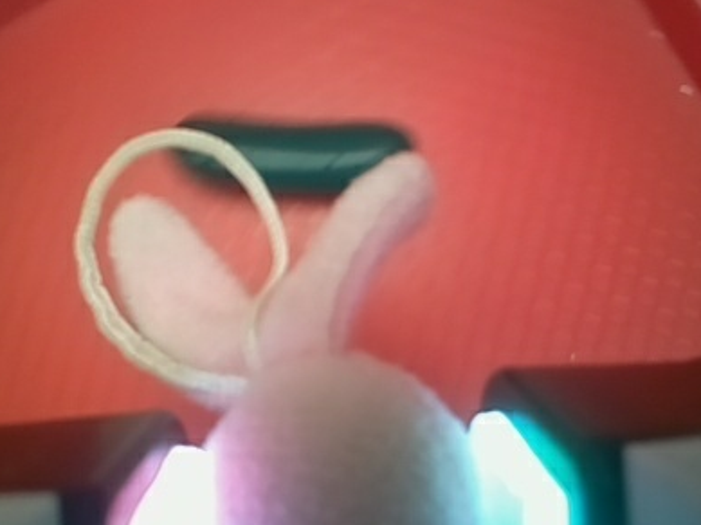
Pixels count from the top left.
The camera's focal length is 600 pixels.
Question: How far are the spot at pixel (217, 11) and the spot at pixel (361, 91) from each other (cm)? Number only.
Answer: 5.7

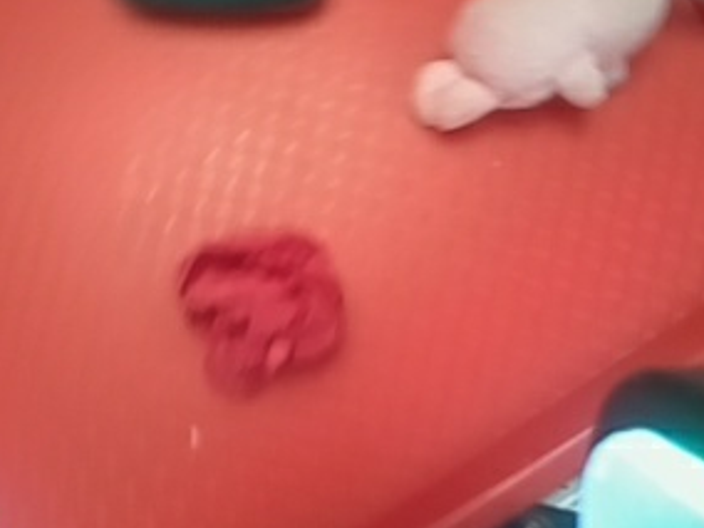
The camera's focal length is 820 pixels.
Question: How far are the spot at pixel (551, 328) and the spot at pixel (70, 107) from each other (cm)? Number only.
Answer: 17.6

